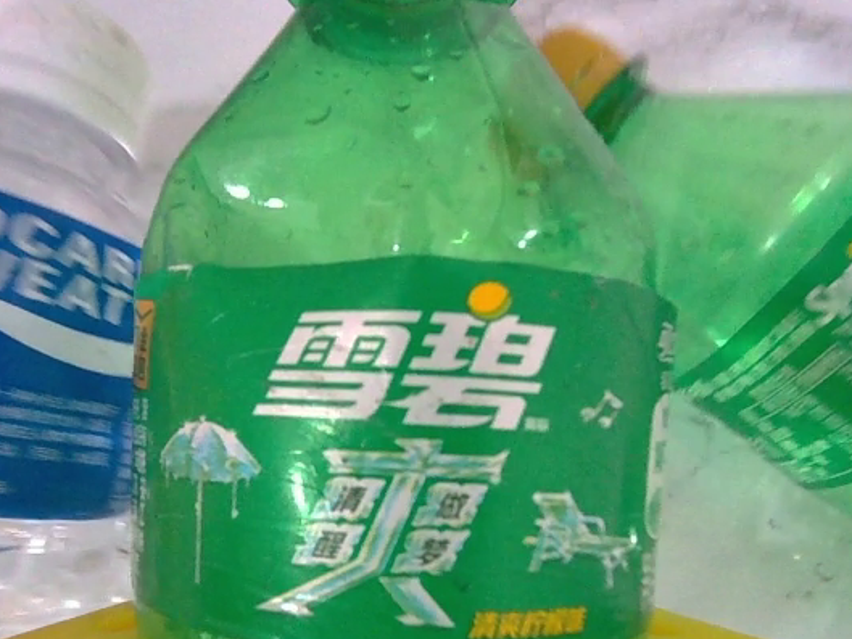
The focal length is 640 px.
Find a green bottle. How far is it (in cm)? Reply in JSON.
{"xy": [408, 329], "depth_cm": 5.3}
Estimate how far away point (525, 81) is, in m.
0.065
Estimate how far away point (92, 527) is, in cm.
14.1
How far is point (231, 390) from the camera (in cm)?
5.7
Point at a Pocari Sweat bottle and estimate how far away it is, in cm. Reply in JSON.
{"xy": [4, 247], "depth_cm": 8.9}
